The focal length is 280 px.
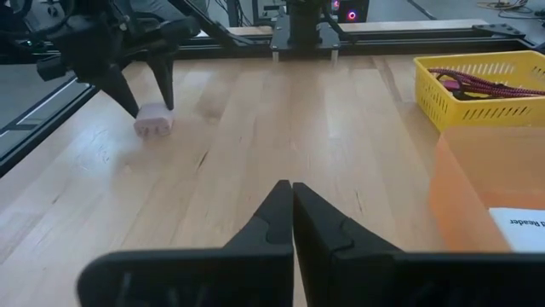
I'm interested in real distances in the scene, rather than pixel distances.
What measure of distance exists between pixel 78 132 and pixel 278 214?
39.4 cm

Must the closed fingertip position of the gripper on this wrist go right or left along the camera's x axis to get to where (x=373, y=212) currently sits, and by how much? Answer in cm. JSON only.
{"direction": "right", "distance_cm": 7.9}

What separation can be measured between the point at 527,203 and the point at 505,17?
147.09 inches

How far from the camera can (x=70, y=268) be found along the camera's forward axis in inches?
8.71

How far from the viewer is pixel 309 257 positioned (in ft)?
0.257

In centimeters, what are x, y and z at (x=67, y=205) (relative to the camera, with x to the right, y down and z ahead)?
(-20.2, 5.2, 27.1)

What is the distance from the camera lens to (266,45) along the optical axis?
51.2cm

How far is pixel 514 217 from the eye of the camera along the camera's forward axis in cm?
19.6

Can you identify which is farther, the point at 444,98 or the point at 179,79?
the point at 179,79

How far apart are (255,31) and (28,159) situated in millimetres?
476

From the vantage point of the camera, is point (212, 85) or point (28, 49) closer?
point (212, 85)

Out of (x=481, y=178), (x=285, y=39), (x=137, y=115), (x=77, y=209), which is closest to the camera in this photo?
(x=481, y=178)

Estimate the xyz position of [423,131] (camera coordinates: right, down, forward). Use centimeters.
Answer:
(17.9, -2.5, 32.8)

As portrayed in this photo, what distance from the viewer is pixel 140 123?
1.139 feet

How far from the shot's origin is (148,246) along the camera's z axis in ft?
0.764

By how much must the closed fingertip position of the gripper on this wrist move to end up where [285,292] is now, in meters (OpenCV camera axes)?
(-0.009, 0.001, -0.071)

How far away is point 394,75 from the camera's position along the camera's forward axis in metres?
0.439

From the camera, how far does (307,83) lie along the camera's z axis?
436 mm

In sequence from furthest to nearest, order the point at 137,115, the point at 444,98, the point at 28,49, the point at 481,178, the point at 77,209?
1. the point at 28,49
2. the point at 137,115
3. the point at 444,98
4. the point at 77,209
5. the point at 481,178

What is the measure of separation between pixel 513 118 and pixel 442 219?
0.155 m

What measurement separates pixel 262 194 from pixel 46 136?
1.053 feet

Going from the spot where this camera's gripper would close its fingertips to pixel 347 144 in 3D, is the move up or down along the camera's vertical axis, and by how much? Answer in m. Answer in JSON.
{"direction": "up", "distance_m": 0.028}

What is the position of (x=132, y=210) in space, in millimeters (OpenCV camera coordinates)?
(-133, 54, 263)

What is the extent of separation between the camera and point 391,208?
0.248m

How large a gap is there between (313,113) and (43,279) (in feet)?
1.045

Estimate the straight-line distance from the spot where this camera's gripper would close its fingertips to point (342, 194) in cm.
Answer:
16.5

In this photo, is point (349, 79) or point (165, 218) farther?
point (349, 79)
